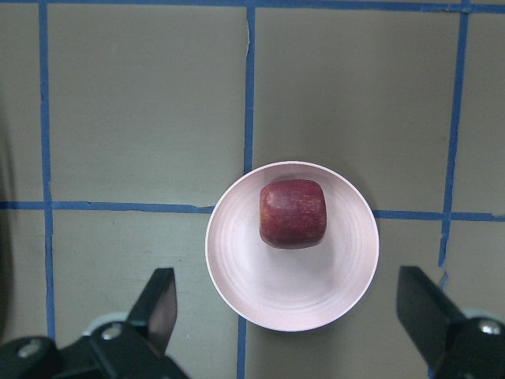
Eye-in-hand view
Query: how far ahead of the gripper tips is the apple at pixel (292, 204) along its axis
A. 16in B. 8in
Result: B
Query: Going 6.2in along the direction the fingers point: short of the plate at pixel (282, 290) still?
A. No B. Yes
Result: B
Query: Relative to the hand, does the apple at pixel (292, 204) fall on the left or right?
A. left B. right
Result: B
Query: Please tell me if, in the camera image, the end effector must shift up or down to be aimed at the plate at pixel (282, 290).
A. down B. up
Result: A
